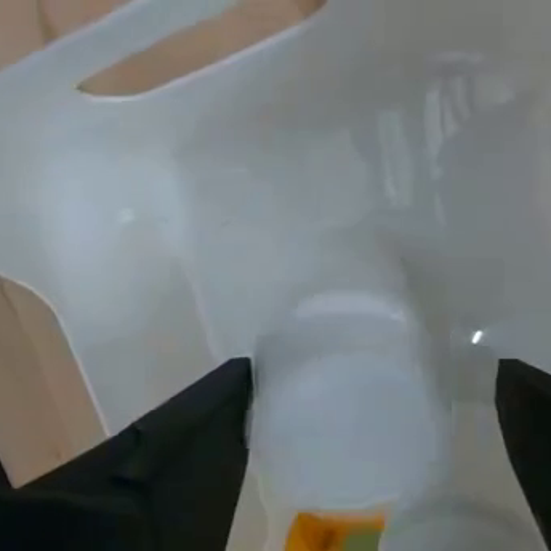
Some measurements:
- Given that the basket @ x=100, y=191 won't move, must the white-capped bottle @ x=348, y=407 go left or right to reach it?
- left
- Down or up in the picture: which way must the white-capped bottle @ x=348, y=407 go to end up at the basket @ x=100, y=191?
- up
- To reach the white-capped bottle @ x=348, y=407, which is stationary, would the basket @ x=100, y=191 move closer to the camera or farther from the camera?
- closer
